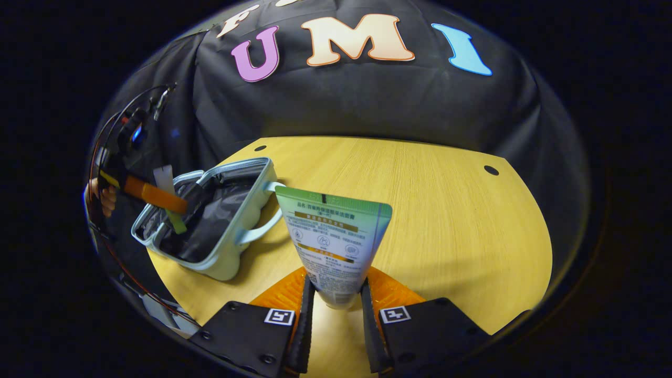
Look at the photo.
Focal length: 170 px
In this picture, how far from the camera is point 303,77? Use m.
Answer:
0.462 metres
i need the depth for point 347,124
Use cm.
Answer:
57.8 centimetres
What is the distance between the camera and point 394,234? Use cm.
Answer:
27.5 centimetres
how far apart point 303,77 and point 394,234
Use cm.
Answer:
62.6 centimetres
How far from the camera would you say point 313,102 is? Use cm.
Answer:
53.7 centimetres
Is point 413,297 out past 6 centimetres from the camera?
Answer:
yes
